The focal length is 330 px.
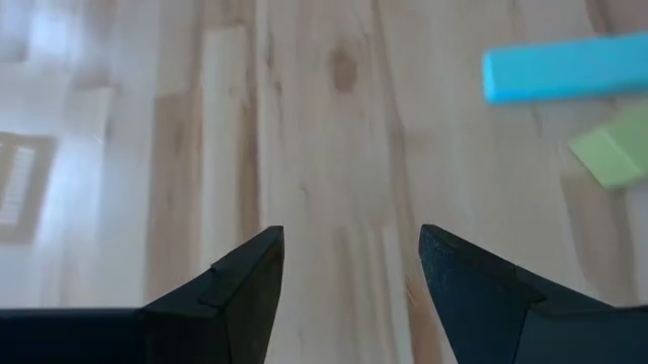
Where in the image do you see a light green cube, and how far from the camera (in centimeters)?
[613,157], 16.5 centimeters

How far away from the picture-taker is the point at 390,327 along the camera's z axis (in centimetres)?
19.0

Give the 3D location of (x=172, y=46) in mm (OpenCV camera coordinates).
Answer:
(-128, -116, 271)

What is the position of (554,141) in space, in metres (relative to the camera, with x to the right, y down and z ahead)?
(0.136, -0.026, 0.194)

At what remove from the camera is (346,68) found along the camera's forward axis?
0.764 ft

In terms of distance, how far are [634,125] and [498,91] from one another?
0.065 meters

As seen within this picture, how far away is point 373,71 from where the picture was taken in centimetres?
22.8

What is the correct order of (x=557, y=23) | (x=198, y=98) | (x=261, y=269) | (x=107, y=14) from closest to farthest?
(x=261, y=269), (x=557, y=23), (x=198, y=98), (x=107, y=14)

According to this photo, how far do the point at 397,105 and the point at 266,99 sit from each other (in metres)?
0.094

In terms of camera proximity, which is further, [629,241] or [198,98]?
[198,98]

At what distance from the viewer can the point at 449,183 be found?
20.1 centimetres

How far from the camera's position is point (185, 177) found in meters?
0.240

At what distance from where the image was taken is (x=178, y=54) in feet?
0.877

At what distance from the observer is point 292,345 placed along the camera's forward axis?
19.9 cm

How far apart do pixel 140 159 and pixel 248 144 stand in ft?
0.296

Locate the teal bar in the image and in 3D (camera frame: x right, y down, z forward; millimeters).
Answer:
(567, 69), at (138, -66, 186)

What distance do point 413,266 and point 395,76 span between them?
126mm

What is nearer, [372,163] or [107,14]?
[372,163]

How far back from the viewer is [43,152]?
274mm
